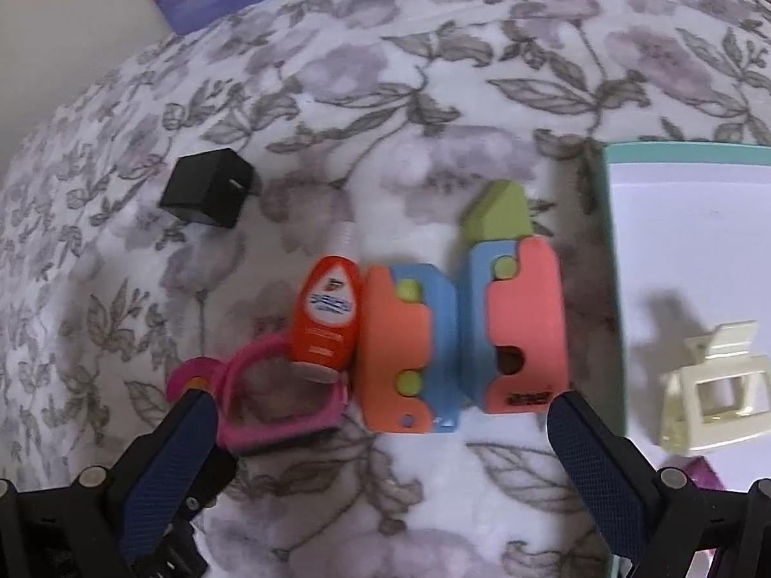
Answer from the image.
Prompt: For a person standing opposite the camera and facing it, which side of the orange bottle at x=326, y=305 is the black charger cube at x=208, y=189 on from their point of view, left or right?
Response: right

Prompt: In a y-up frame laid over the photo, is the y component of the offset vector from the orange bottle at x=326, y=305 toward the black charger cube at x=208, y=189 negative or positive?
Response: positive

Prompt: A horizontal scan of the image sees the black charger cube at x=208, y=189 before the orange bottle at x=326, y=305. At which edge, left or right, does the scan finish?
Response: right

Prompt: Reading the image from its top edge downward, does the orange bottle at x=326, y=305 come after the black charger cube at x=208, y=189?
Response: yes

